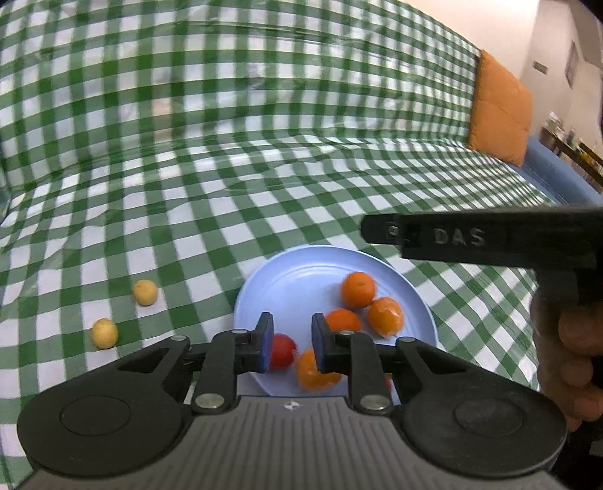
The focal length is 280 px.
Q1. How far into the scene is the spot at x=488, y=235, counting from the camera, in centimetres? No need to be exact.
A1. about 8 centimetres

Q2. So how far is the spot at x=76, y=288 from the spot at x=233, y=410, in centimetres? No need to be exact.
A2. about 29 centimetres

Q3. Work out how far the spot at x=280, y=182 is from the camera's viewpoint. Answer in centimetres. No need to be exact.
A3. about 44 centimetres

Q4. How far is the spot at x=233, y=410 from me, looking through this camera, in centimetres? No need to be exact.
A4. about 6 centimetres

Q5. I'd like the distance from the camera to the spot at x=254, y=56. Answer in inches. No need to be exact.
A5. about 17 inches

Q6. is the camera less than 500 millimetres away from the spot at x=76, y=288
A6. yes

